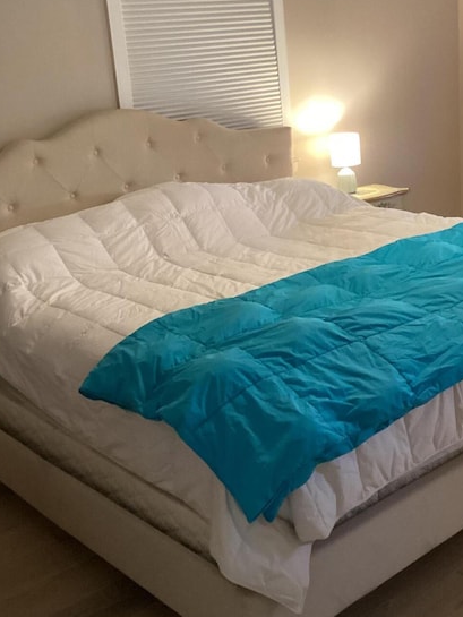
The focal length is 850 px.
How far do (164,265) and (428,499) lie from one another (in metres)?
1.37

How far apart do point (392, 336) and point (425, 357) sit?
108 millimetres

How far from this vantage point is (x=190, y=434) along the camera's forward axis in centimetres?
189

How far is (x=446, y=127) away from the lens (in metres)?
5.07

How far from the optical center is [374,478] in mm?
1982

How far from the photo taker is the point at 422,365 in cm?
206

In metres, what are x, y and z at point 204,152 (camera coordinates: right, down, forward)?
(-0.12, -0.71, 3.86)

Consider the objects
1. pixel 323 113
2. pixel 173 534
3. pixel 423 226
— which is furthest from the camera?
pixel 323 113

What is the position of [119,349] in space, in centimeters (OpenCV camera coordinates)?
(-29, 11, 227)

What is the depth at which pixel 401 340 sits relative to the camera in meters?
2.13

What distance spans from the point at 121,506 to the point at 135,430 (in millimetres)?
272

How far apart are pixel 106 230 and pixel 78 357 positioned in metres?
0.94

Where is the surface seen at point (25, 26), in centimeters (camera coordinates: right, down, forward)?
(-83, -113, 340)

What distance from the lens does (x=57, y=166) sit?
3.46 meters

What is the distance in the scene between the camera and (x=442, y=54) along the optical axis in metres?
4.94

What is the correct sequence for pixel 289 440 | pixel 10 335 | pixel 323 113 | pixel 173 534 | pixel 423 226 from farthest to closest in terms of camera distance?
pixel 323 113 > pixel 423 226 > pixel 10 335 > pixel 173 534 > pixel 289 440

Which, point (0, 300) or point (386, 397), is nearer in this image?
point (386, 397)

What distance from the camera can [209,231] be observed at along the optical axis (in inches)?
134

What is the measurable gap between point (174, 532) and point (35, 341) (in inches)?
30.8

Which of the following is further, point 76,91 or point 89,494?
point 76,91

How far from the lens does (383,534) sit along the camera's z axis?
6.77 ft

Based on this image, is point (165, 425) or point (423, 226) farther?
point (423, 226)

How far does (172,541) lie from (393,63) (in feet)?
11.2
